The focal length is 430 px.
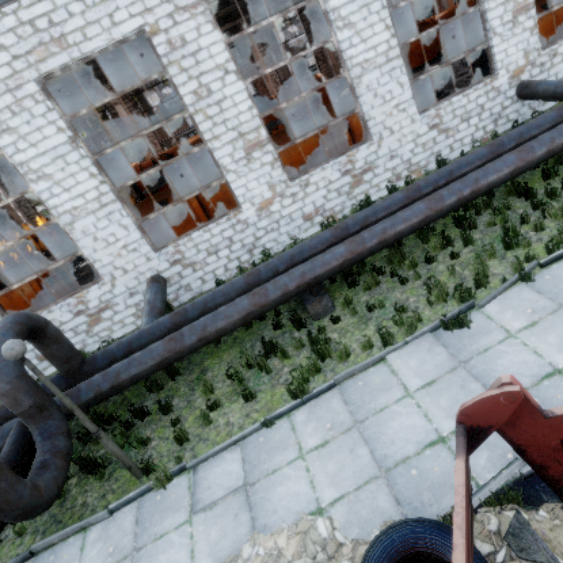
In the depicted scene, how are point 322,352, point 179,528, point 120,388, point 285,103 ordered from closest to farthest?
1. point 179,528
2. point 322,352
3. point 120,388
4. point 285,103

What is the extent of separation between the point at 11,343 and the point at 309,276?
5.38m

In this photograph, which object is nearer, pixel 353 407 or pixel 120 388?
pixel 353 407

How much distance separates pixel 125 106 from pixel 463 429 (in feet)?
96.6

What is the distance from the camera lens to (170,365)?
1054 centimetres

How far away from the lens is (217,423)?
8.63 m

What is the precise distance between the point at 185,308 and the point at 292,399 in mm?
3787

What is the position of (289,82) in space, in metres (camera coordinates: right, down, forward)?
(0.66, -13.88, 29.76)

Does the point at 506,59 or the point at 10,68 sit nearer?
the point at 10,68

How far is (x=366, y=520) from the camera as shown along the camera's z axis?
18.9 ft

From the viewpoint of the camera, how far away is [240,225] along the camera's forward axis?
520 inches

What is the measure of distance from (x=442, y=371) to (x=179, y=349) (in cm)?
534

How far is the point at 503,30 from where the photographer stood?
12.4 metres

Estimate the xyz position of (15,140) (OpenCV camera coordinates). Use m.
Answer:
(-6.51, -3.50, 11.14)

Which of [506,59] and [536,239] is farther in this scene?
[506,59]

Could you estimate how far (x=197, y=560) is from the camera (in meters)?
6.46

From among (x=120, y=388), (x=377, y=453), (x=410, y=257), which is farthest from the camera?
(x=410, y=257)

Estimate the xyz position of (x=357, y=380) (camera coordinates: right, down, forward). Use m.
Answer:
(1.40, 1.79, 7.85)

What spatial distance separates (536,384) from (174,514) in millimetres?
6034

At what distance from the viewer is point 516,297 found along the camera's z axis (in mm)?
7665

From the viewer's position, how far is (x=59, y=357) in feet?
33.0

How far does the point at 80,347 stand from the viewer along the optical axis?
13776mm

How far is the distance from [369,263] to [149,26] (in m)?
7.94
